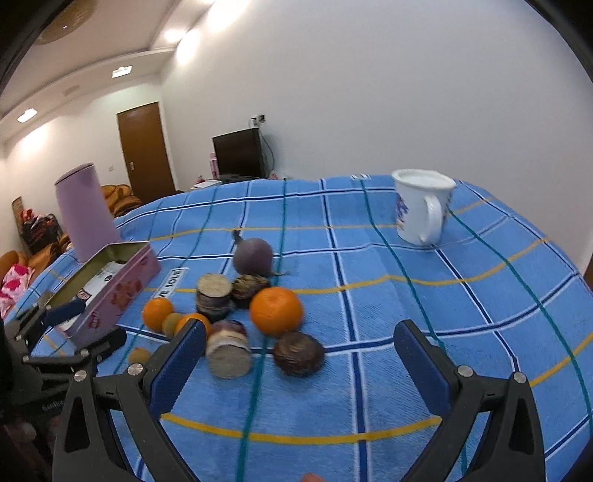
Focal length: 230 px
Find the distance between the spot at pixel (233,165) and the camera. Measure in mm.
2021 mm

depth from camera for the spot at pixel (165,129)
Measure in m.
3.353 m

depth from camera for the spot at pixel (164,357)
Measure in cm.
7.2 cm

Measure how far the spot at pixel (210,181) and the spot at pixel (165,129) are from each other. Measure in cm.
249.4 cm

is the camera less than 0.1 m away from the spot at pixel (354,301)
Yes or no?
No

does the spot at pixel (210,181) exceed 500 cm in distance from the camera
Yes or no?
No

